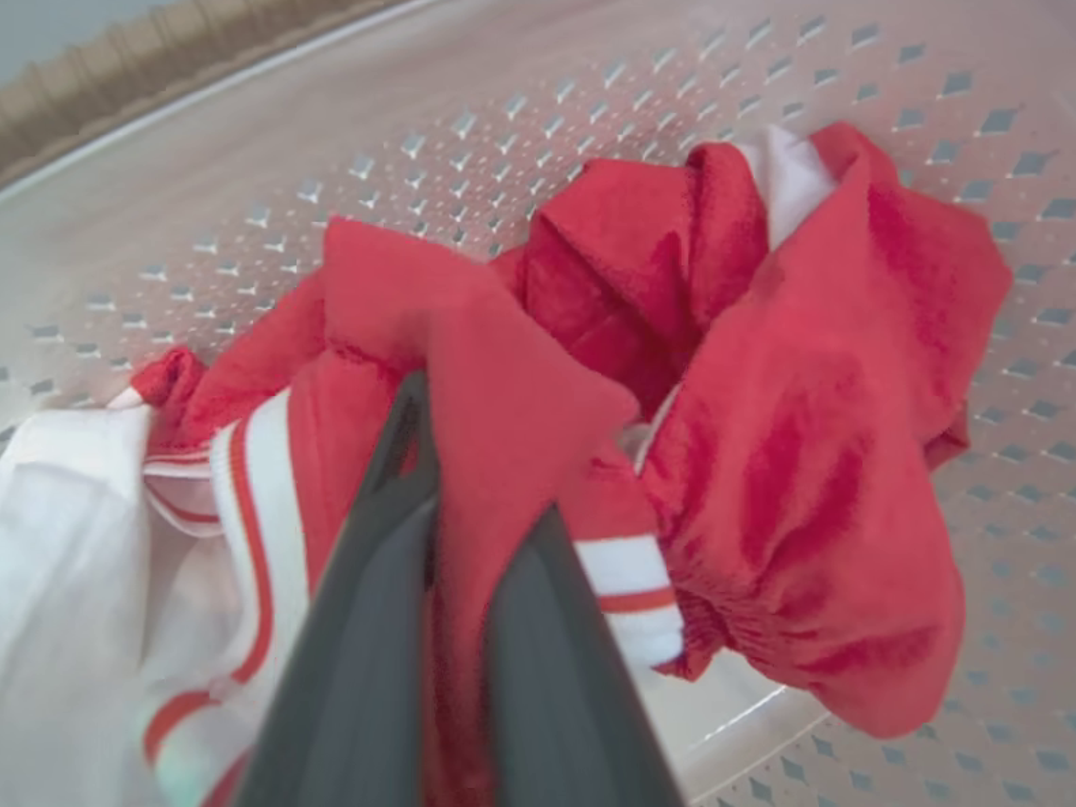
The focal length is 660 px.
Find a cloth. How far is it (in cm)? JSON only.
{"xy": [788, 324], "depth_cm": 13.0}
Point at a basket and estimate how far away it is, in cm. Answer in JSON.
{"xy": [570, 18], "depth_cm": 12.9}
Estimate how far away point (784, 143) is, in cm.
17.3
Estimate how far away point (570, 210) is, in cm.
18.2
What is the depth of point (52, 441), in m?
0.142
